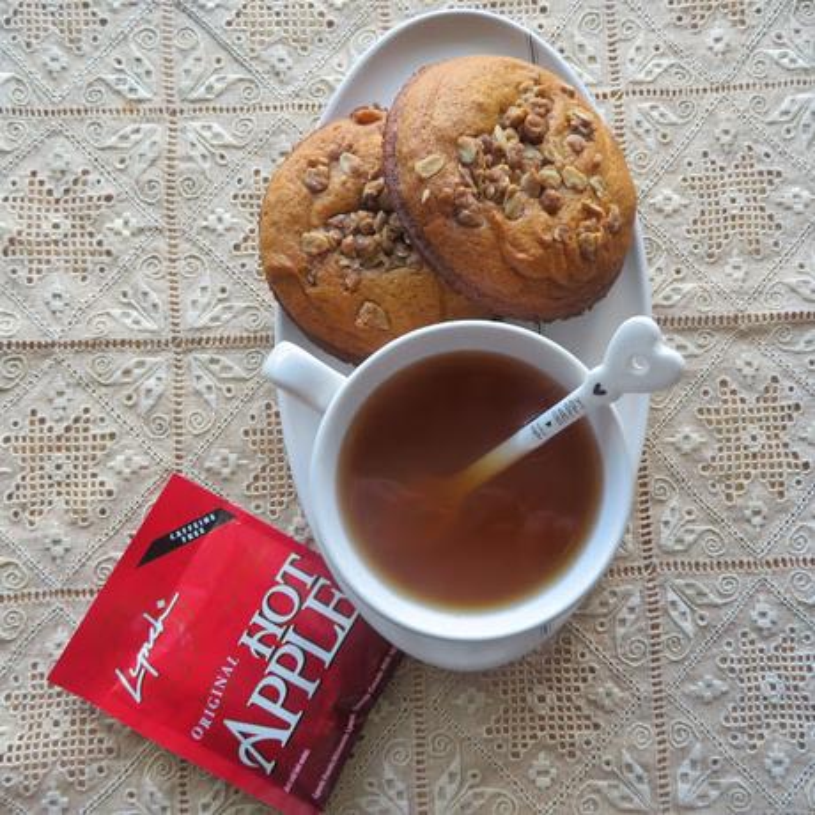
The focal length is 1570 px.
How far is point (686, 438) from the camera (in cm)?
65.4
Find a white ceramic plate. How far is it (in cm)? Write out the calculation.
Location: (385, 89)
Opposite edges: (445, 11), (633, 461)
Size in the image = √((633 − 445)² + (461 − 11)²) = 488 px
Physical size ≈ 19.2 cm
Distance = focal length × physical size / size in the image = 1570 × 19.2 / 488 = 61.8 cm
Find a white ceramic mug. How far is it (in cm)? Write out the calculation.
Location: (385, 597)
Opposite edges: (286, 342), (537, 644)
Size in the image = √((537 − 286)² + (644 − 342)²) = 393 px
Physical size ≈ 14.0 cm
Distance = focal length × physical size / size in the image = 1570 × 14.0 / 393 = 55.9 cm
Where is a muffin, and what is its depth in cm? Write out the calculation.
Location: (509, 186)
Opposite edges: (419, 71), (599, 298)
Size in the image = √((599 − 419)² + (298 − 71)²) = 290 px
Physical size ≈ 10.5 cm
Distance = focal length × physical size / size in the image = 1570 × 10.5 / 290 = 56.8 cm
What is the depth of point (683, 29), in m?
0.681
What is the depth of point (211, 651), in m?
0.628
